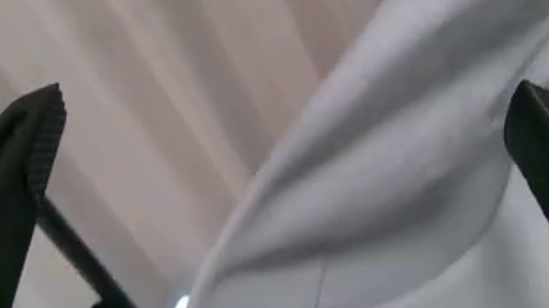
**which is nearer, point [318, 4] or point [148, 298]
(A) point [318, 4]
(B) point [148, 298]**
A

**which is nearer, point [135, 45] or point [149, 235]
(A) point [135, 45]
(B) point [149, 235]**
A

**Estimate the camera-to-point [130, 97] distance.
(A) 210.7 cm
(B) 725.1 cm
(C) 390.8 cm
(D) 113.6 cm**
D

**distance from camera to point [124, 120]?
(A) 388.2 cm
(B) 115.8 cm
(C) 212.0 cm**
B

